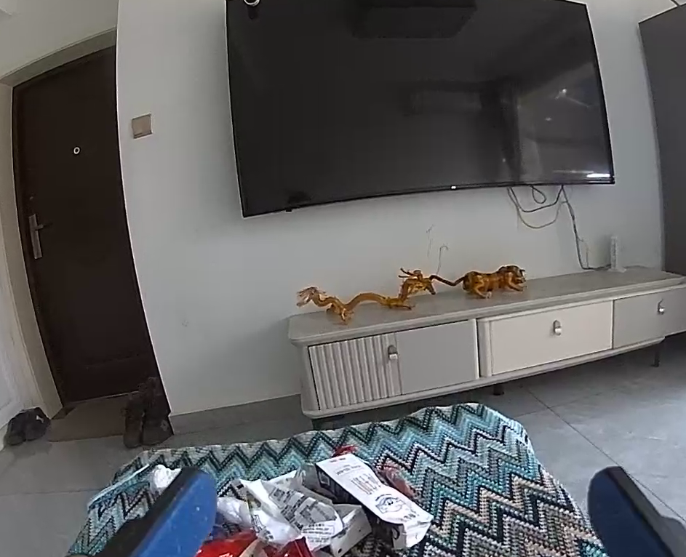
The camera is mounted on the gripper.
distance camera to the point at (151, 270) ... 5.5 ft
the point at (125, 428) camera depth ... 5.7 ft
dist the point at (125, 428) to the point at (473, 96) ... 6.6 ft
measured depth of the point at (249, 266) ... 5.5 ft
